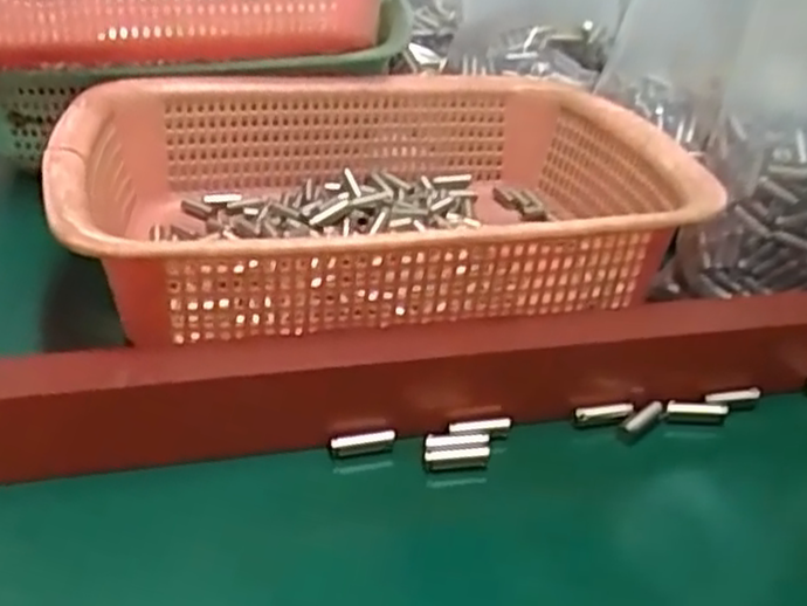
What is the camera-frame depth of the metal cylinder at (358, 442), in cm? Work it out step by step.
Edges: (328, 449), (396, 439)
Physical size across the line of sight ≈ 2.6 cm
Size in the image = √((396 − 328)² + (449 − 439)²) = 69 px
Focal length ≈ 860 px
Depth = focal length × physical size / size in the image = 860 × 2.6 / 69 = 32.4 cm
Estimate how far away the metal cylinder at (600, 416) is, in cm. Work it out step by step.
Edges: (573, 417), (634, 410)
Physical size across the line of sight ≈ 2.5 cm
Size in the image = √((634 − 573)² + (417 − 410)²) = 61 px
Depth = focal length × physical size / size in the image = 860 × 2.5 / 61 = 35.2 cm
